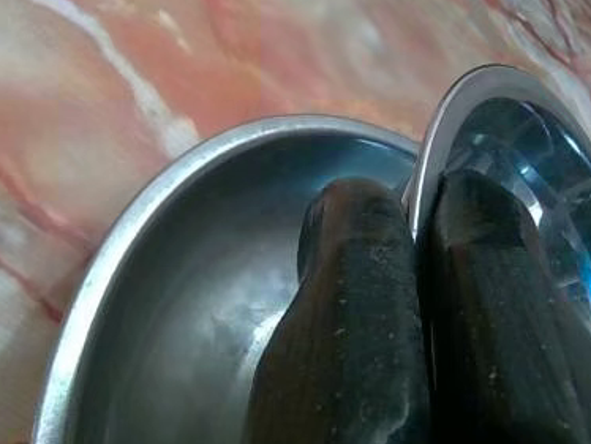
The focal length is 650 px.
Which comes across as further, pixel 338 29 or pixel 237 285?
pixel 338 29

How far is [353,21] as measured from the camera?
0.289 m

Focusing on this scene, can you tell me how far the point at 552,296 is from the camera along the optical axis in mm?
68

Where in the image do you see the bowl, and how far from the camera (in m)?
(583, 223), 0.181 m

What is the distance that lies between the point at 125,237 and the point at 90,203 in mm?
16

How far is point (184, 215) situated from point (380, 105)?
0.423 feet

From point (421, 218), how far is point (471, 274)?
25mm

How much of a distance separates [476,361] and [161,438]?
0.095 metres

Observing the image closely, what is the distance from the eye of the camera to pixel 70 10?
0.192 m

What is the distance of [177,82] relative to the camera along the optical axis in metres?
0.203

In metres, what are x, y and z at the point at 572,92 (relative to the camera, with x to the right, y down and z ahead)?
(0.202, -0.094, 0.441)

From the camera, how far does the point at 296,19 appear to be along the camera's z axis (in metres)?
0.261

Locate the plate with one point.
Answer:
[155,286]

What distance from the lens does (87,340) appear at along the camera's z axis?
5.45 inches

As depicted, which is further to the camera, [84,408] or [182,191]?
[182,191]

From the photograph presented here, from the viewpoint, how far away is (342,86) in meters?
0.259

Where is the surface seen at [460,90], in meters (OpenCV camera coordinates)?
(0.033, -0.026, 0.123)

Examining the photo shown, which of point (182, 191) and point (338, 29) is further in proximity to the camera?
point (338, 29)

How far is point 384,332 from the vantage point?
0.206 feet
